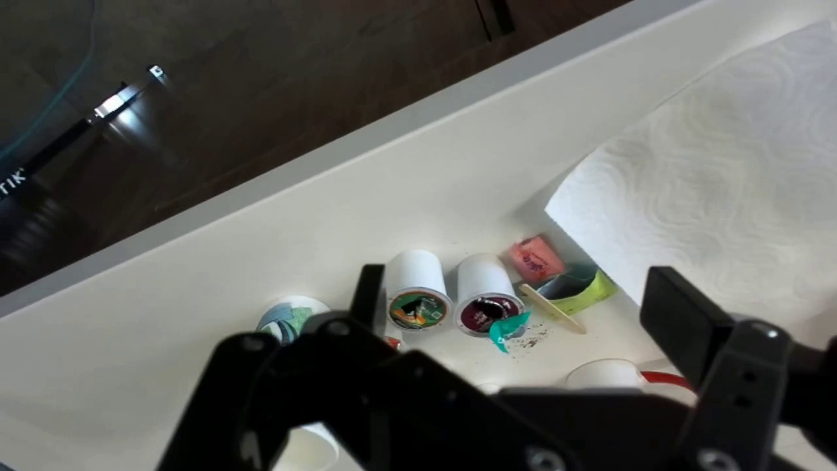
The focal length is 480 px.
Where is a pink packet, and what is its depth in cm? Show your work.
Position in the image: (536, 258)
Edge pixels: (517, 272), (553, 248)
Span in the image = sqrt((553 - 517)**2 + (272 - 248)**2) = 43 px
Real span ~ 3.3 cm
Depth = focal length * real span / span in the image = 480 * 3.3 / 43 = 36.8 cm
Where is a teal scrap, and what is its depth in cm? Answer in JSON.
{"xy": [509, 330], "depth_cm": 34.1}
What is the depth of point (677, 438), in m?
0.074
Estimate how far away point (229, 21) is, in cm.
101.4
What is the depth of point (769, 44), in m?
0.255
